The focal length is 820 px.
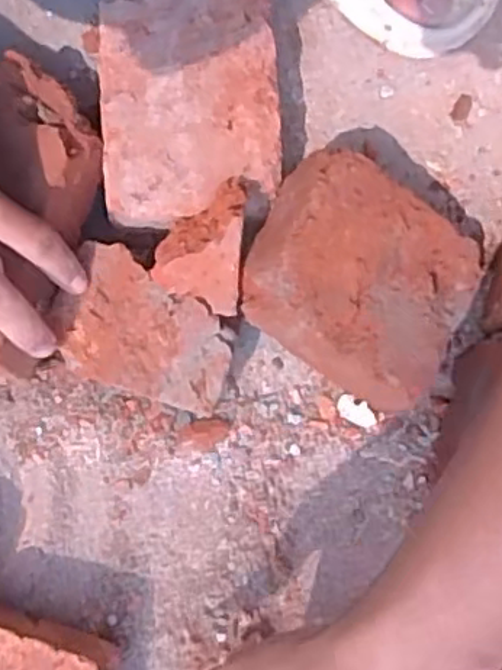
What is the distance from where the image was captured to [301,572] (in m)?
0.49

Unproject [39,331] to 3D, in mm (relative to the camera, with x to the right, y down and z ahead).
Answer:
(-109, -2, 420)

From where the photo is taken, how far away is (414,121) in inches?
21.22

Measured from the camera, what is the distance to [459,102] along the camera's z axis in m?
0.54

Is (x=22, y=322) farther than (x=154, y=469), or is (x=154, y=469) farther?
(x=154, y=469)

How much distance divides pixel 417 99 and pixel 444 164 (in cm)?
4.8

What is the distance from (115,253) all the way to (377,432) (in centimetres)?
19.2

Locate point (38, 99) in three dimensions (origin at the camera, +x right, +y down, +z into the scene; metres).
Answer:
(-0.126, -0.140, 0.467)

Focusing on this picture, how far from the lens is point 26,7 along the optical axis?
530 mm

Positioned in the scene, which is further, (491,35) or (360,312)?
(491,35)

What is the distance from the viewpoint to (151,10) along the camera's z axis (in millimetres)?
482

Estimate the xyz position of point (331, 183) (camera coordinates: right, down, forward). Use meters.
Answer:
(0.044, -0.083, 0.441)

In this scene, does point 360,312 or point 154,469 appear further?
point 154,469

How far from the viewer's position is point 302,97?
538mm

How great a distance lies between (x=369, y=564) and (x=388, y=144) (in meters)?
0.26

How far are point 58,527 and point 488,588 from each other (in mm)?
282

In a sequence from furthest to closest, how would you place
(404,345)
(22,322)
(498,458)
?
(404,345) > (22,322) > (498,458)

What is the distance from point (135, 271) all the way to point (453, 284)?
184 millimetres

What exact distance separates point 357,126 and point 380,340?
0.538 ft

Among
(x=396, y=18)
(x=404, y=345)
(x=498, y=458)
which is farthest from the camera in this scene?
(x=396, y=18)

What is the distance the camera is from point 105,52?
476 millimetres

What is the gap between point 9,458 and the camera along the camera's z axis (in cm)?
49.0

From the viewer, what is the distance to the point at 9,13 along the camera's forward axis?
0.53 metres
